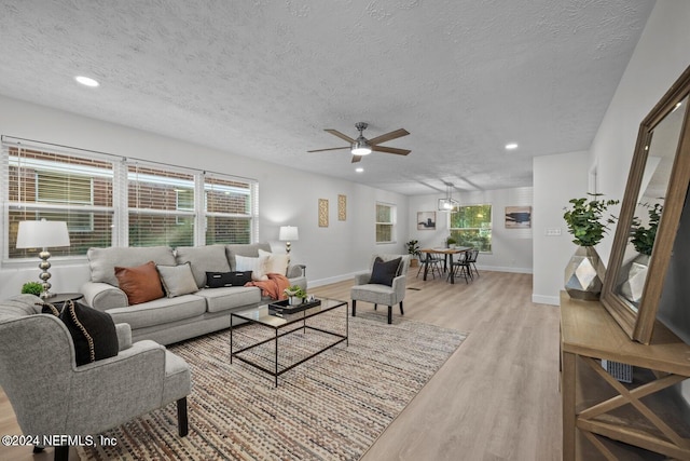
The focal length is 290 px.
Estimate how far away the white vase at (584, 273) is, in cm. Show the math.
Opposite edges: (584, 246), (584, 300)
Real size ≈ 35.9 cm
Apparent size = 300 − 246 = 54 px
Depth = focal length × real size ÷ apparent size = 290 × 35.9 ÷ 54 = 192.8 cm
